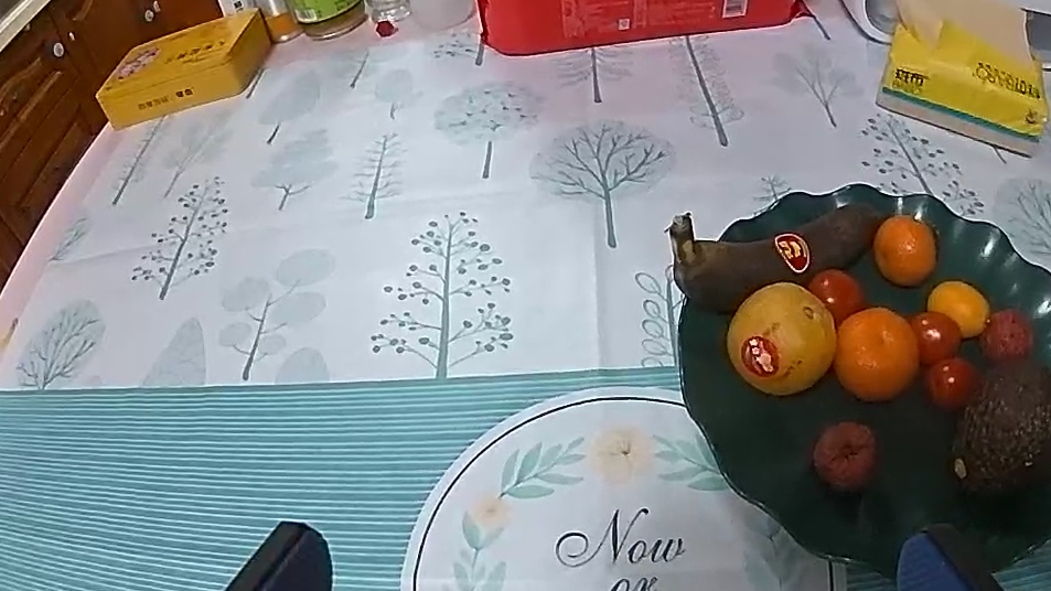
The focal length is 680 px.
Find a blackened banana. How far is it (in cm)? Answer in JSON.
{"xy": [767, 254], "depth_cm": 34.1}
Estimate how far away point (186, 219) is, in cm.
45.8
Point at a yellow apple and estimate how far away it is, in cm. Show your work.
Position in the image: (780, 339)
Opposite edges: (743, 379), (822, 300)
Apparent size = sqrt((822 - 743)^2 + (379 - 300)^2) = 112 px
Real size ≈ 5.4 cm
Distance = focal length * real size / apparent size = 680 * 5.4 / 112 = 32.8 cm
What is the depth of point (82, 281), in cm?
43.0
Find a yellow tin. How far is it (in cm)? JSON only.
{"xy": [182, 72], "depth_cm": 53.1}
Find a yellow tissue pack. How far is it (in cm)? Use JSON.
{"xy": [965, 66], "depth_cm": 43.0}
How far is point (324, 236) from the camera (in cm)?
43.1
